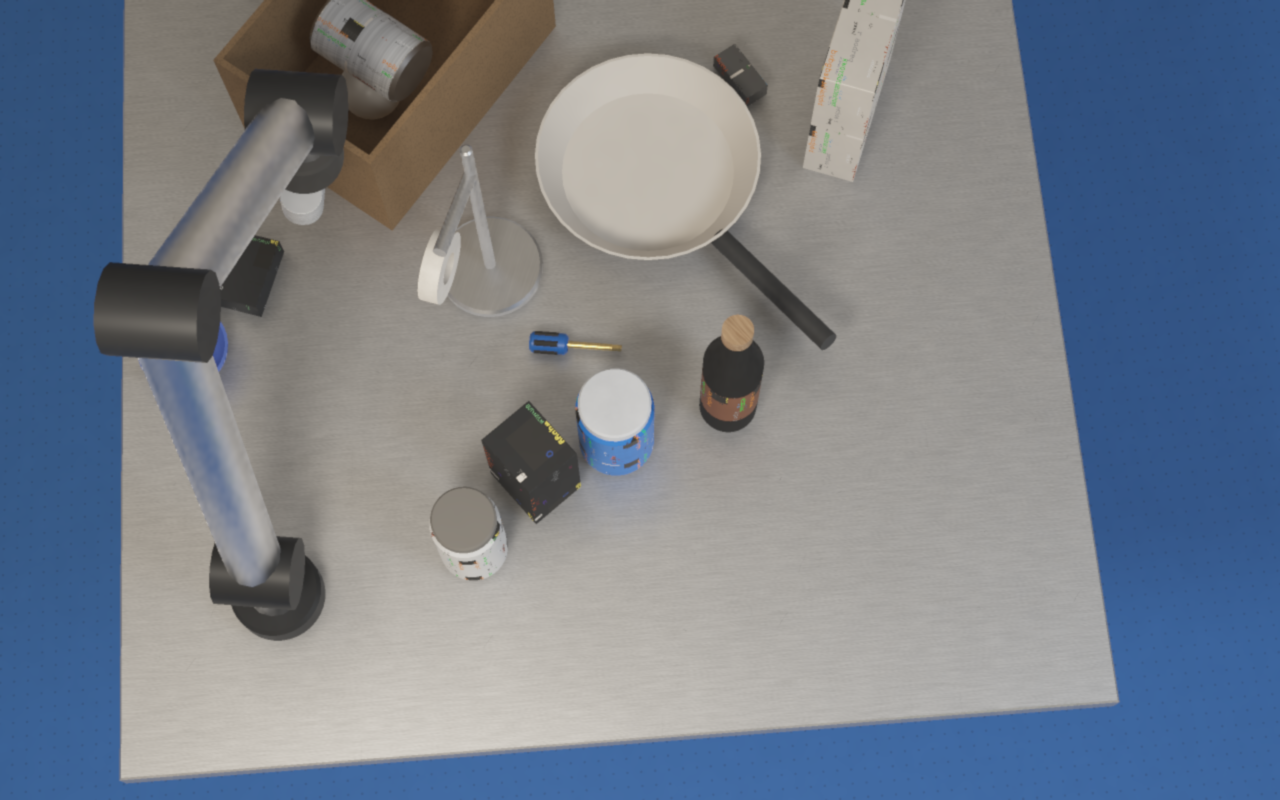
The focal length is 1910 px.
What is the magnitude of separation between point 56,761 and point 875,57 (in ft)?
5.241

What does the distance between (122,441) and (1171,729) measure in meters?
1.552

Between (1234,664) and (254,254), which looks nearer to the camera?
(254,254)

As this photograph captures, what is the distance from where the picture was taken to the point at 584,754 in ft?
8.916

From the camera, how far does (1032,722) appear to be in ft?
8.953

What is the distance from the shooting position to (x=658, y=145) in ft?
6.817

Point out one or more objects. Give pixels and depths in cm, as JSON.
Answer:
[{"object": "box", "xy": [851, 85], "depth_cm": 187.0}]

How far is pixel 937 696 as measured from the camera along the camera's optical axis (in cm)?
189.9

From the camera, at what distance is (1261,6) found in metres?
3.076

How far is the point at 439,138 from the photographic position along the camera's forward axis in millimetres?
2015

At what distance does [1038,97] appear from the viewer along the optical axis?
3.028 metres

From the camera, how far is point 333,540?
76.75 inches

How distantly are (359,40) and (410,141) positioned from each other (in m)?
0.121

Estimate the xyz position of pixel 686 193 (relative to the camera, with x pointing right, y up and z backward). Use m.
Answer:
(0.050, 0.223, -2.060)

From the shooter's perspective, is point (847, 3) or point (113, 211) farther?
point (113, 211)

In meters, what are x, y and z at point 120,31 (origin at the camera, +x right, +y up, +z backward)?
(-0.834, 0.592, -3.070)

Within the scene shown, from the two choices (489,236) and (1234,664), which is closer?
(489,236)

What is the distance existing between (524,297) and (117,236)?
1.180 m
